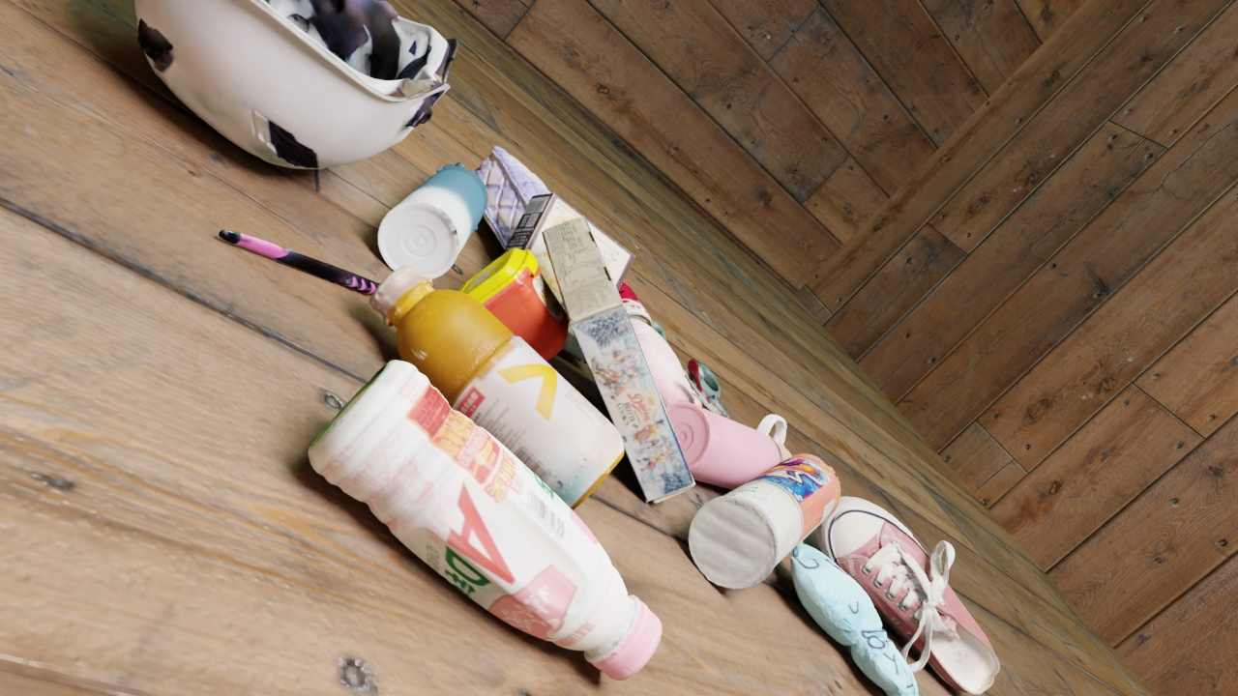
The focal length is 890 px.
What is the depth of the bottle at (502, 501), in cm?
44.6
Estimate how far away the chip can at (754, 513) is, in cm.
76.0
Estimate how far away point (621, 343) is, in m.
0.711
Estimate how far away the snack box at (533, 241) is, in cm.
85.2
